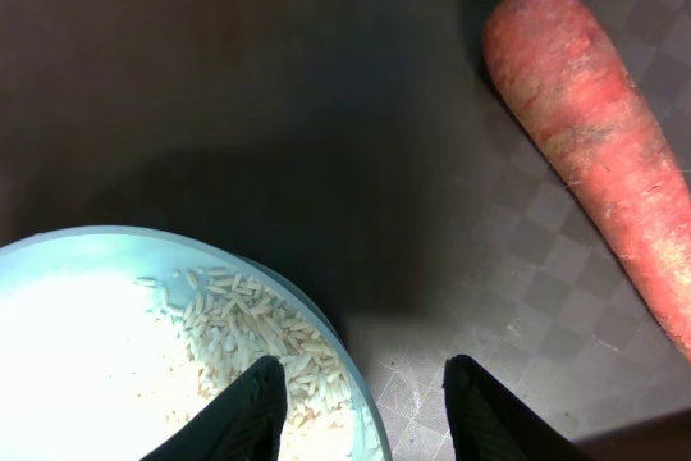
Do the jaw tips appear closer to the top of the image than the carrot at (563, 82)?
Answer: No.
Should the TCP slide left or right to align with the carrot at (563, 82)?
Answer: Pretty sure it's right.
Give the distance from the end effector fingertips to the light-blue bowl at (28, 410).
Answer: It's 9.9 cm.
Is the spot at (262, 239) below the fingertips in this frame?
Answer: No.
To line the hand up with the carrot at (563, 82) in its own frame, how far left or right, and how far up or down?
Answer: To center the carrot at (563, 82) on the tool axis, the gripper moves 5.0 cm to the right and 6.0 cm up.
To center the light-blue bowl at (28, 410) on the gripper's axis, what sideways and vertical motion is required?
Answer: The gripper should go 9.5 cm to the left and 2.6 cm down.
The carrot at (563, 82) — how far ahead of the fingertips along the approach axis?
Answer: Something like 3.5 cm.
